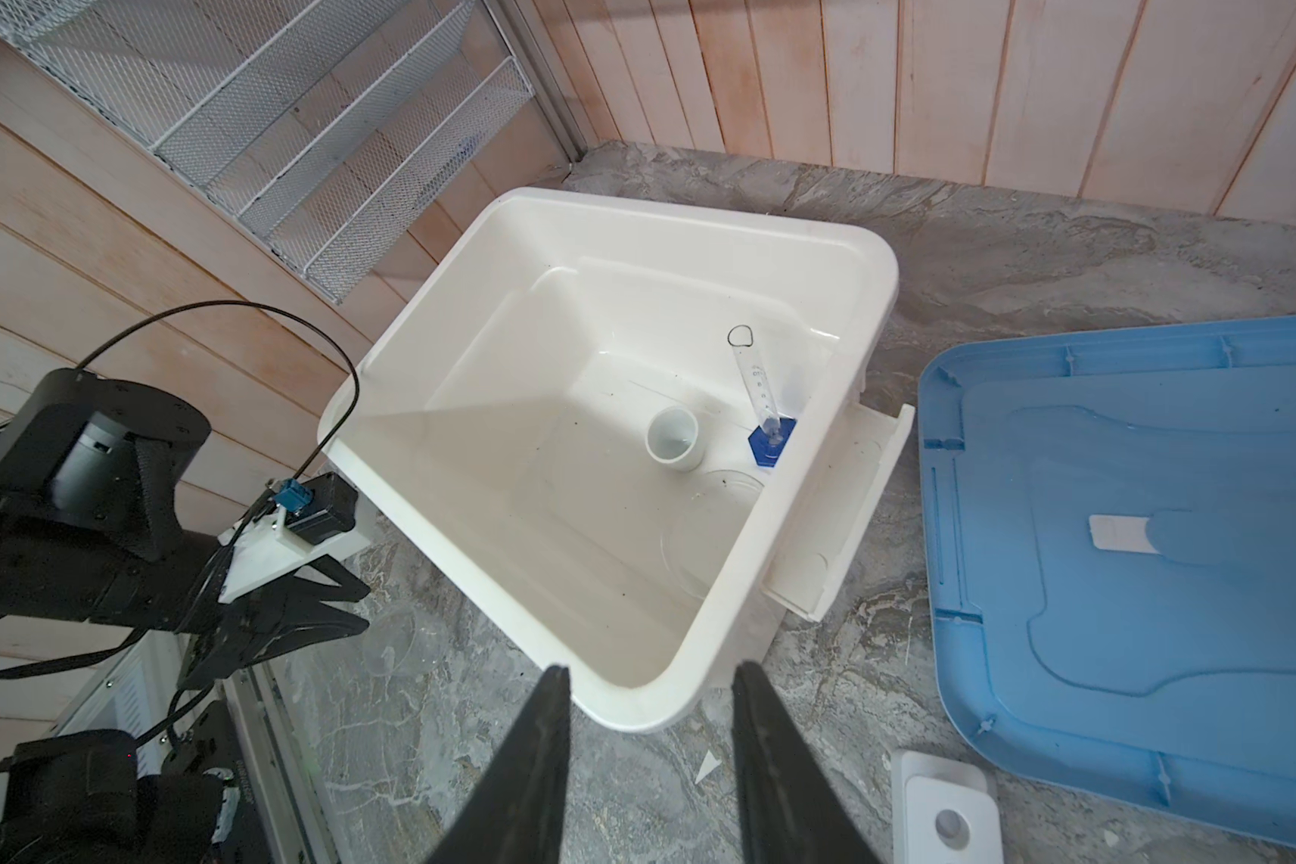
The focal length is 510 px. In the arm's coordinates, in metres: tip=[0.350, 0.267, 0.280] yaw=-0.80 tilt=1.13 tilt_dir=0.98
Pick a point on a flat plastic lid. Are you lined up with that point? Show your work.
Flat plastic lid: at (1177, 545)
Where the gripper would land if lowered straight down: (823, 754)
Error right in the image: about 0.203 m
Error up in the image: about 0.084 m
Image right, in the arm's axes = (cos(yaw), sin(yaw)) = (cos(-0.80), sin(-0.80)) = (0.697, -0.717)
Image up, in the arm's axes = (-sin(yaw), cos(yaw)) = (0.717, 0.697)
Move = error right * image right + error up * image up = 0.203 * (0.697, -0.717) + 0.084 * (0.717, 0.697) = (0.202, -0.087) m
New position = tip + move = (0.350, 0.267) + (0.202, -0.087) = (0.552, 0.180) m
Distance to move = sqrt(0.202^2 + (-0.087)^2) = 0.220 m
Lined up (within 0.02 m)? 0.220 >= 0.02, so no
